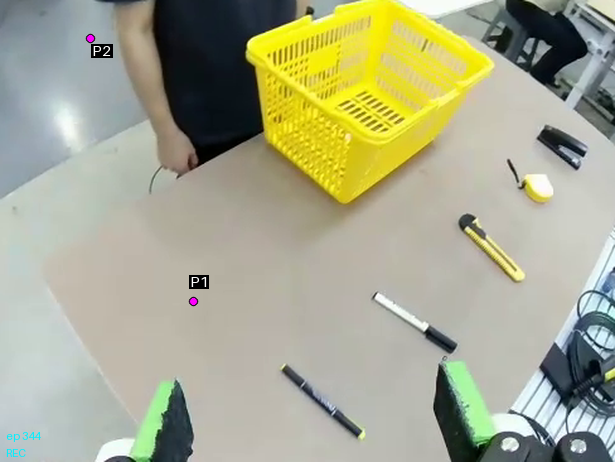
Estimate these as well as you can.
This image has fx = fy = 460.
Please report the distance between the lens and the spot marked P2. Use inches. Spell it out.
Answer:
Ninety-five inches
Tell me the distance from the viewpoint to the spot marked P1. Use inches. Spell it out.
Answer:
Twenty-three inches
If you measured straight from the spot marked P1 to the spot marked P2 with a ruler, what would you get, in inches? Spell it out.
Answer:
Ninety-nine inches
